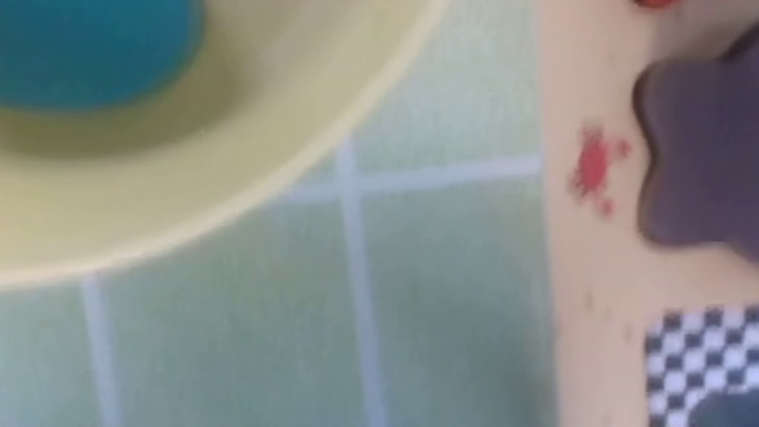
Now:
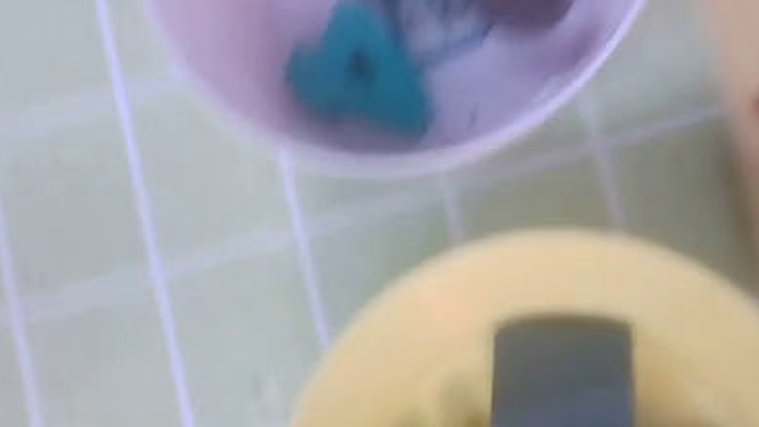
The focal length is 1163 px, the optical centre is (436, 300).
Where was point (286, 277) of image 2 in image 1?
out of view
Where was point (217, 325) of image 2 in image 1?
out of view
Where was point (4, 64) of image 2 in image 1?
out of view
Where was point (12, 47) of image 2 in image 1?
out of view
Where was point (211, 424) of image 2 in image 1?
out of view
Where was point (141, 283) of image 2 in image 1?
out of view
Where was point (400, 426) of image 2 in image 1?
out of view
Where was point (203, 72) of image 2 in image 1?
out of view
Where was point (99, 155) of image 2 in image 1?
out of view
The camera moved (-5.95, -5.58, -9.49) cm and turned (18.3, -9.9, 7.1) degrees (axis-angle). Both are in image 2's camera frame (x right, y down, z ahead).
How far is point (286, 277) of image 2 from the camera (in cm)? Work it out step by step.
Match in image 1: out of view, so can't triangulate
Estimated depth ≈ 30.9 cm
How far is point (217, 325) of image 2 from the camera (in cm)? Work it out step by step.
Match in image 1: out of view, so can't triangulate
Estimated depth ≈ 30.9 cm
